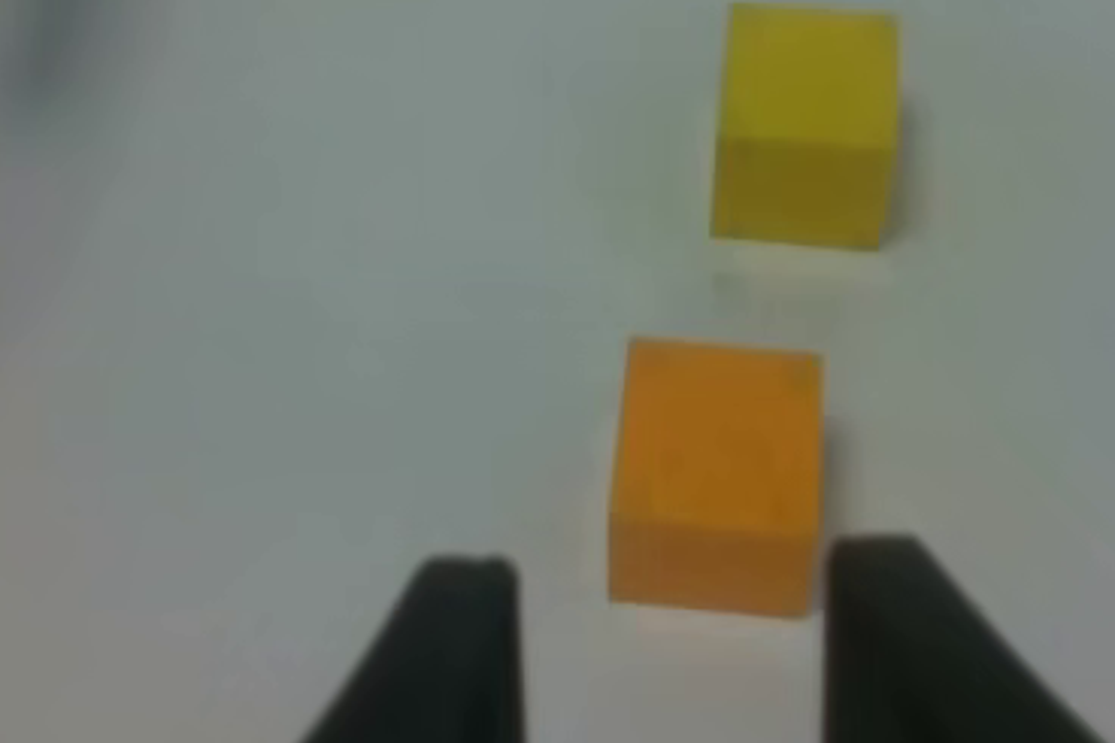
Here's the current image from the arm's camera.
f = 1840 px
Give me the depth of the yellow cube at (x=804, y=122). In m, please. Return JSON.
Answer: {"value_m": 0.413}
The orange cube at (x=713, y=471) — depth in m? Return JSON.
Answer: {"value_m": 0.363}
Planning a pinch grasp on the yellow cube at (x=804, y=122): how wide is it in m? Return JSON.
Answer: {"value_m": 0.040}
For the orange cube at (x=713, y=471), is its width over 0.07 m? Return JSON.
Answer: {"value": false}
